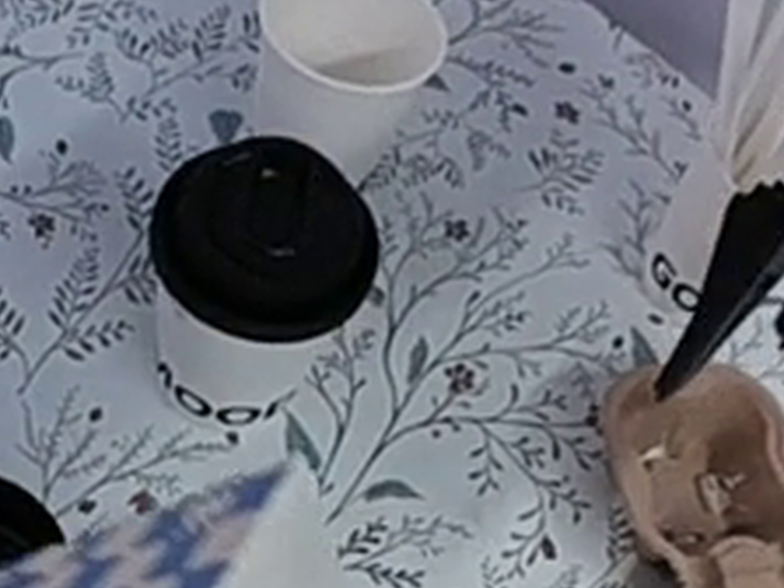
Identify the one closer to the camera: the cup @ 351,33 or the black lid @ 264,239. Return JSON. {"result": "black lid"}
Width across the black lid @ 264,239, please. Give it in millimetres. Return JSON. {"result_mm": 85}
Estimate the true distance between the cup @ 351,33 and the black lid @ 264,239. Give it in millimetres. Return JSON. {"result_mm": 162}
